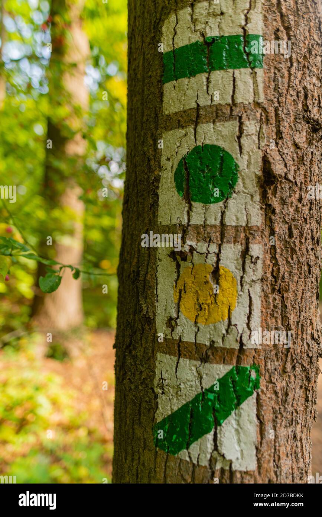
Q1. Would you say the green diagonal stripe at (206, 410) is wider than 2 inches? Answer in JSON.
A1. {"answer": false}

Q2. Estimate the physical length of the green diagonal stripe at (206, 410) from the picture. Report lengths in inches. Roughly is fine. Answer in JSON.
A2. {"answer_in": 5}

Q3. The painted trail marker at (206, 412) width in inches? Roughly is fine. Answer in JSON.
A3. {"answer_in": 5}

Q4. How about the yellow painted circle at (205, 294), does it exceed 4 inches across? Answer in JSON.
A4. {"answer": false}

